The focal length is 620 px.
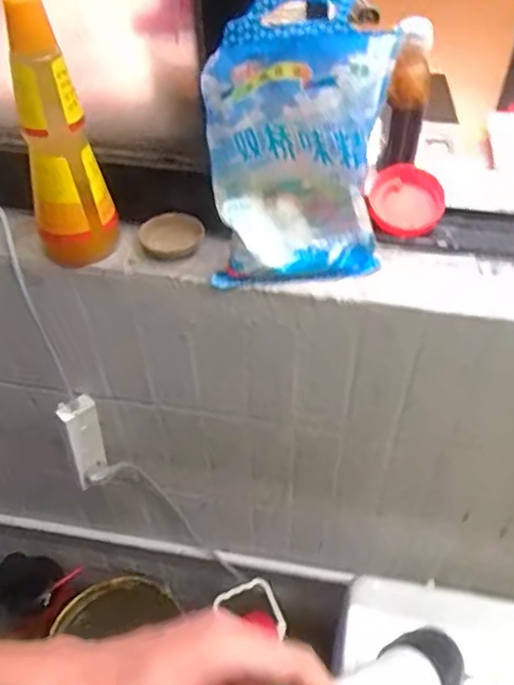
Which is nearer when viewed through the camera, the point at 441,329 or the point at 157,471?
the point at 441,329

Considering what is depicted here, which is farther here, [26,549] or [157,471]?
[26,549]

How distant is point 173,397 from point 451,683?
59.3 cm

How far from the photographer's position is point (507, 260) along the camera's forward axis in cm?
72.3

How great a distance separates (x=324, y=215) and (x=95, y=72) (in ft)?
2.096

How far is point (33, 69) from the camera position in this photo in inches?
23.31

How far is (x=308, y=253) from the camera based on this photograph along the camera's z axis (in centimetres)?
68.8

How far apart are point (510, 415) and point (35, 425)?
0.743m

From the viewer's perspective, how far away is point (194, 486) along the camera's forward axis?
1.073 metres

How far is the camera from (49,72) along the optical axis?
1.956ft

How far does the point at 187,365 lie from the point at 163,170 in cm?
25.7

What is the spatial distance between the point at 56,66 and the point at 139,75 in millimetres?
579

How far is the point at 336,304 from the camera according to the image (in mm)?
689

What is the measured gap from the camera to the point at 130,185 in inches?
30.47

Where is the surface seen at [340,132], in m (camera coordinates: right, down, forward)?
(0.080, -0.201, 0.588)

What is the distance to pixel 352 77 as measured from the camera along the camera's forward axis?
564 millimetres

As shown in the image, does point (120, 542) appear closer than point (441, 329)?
No

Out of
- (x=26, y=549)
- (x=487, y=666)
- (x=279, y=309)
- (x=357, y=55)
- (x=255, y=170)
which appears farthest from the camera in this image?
(x=26, y=549)

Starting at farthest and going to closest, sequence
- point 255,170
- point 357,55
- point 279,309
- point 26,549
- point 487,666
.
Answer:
point 26,549 → point 487,666 → point 279,309 → point 255,170 → point 357,55

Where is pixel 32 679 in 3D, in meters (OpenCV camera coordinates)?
(-0.128, 0.193, 0.359)

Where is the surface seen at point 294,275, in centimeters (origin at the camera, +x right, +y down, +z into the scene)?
(4.3, -7.6, 69.8)

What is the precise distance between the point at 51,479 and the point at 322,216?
809 millimetres

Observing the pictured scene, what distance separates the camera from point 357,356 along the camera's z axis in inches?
29.82
